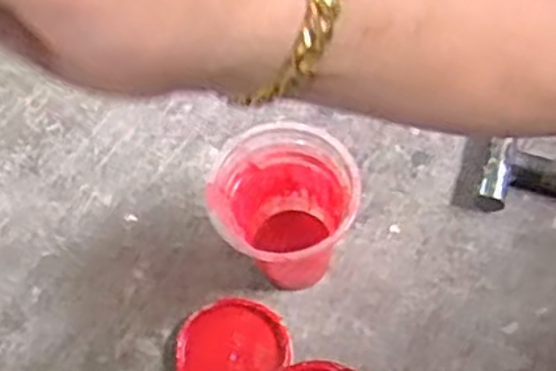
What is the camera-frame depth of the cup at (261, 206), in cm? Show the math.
Edges: (283, 122), (283, 289)
Actual size across the line of sight ≈ 13.9 cm
Size in pixels = 289 − 122 = 167 px
Focal length ≈ 790 px
Distance = focal length × actual size / size in pixels = 790 × 13.9 / 167 = 65.8 cm
